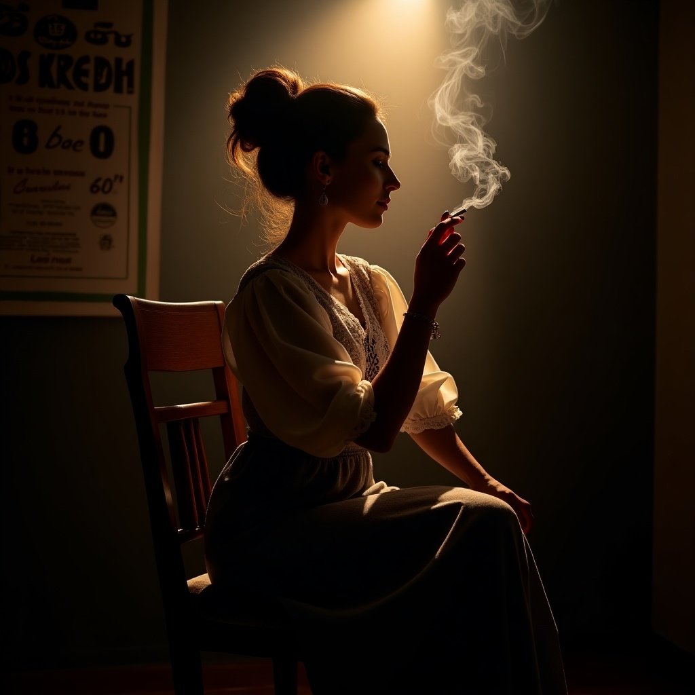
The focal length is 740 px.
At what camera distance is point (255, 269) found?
1414mm

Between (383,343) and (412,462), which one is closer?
(383,343)

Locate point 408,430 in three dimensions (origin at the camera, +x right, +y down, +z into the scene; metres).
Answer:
(0.13, 0.18, 1.64)

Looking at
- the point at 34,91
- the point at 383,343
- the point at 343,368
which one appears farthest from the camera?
the point at 34,91

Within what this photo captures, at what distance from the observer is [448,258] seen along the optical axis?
53.2 inches

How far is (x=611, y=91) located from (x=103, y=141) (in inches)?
62.8

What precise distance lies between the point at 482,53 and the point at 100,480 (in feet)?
5.79

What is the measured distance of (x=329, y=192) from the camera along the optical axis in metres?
1.49

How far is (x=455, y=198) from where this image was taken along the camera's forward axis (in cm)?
232

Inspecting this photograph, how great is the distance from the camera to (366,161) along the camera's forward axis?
1478mm

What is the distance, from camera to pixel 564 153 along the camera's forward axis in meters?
2.38

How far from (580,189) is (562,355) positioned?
0.54m

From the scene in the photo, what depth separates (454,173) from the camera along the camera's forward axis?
2.31 meters

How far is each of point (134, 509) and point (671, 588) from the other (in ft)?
5.55

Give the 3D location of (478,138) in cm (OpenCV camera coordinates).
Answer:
(42, -68, 238)

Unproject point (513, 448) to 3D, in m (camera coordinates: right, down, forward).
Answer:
(0.53, 0.32, 2.37)

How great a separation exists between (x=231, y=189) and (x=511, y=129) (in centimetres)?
90

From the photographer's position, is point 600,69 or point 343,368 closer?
point 343,368

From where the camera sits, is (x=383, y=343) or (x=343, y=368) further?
(x=383, y=343)

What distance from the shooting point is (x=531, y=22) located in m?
2.34

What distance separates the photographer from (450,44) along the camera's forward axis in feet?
7.54

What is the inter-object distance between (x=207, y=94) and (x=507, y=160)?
95cm

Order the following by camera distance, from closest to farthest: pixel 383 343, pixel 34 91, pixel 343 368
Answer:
pixel 343 368 < pixel 383 343 < pixel 34 91
